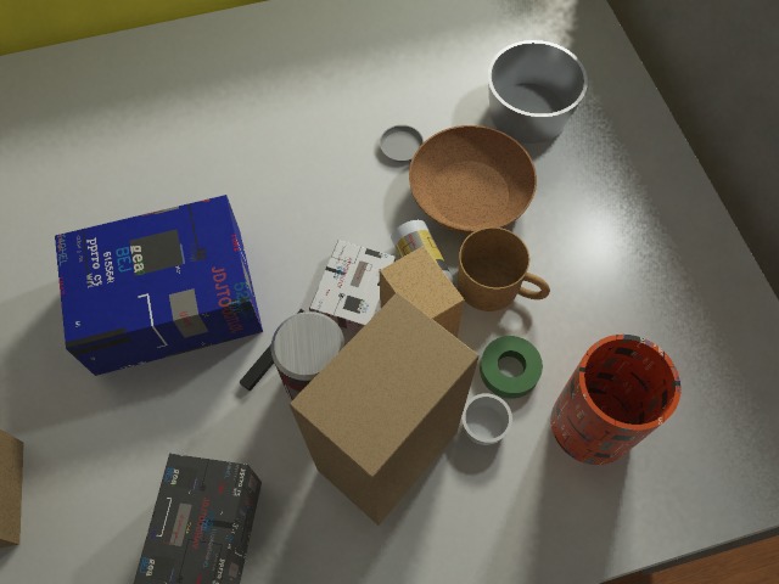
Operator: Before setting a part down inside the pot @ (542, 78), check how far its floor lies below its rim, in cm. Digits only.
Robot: 6
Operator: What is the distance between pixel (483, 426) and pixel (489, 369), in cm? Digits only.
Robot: 6
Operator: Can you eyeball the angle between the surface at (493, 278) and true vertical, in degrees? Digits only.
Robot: 90
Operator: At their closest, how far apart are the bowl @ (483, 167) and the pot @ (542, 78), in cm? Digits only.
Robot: 2
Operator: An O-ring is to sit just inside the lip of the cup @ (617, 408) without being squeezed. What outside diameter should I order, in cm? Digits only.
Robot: 8
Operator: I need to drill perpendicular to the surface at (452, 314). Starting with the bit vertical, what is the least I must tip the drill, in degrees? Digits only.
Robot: 89
